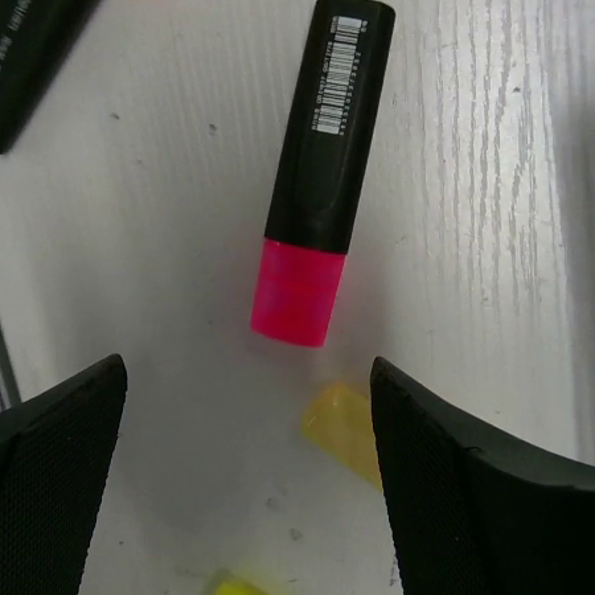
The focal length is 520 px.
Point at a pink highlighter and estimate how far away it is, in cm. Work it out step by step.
Location: (344, 58)
Edges: (281, 161), (362, 179)
Size in pixels = √((362 - 281)² + (179 - 161)²) = 83 px
True size ≈ 2.6 cm
Depth = focal length · true size / size in pixels = 520 · 2.6 / 83 = 16.3 cm
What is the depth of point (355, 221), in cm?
17.3
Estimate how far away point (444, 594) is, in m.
0.087
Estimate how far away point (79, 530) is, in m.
0.116
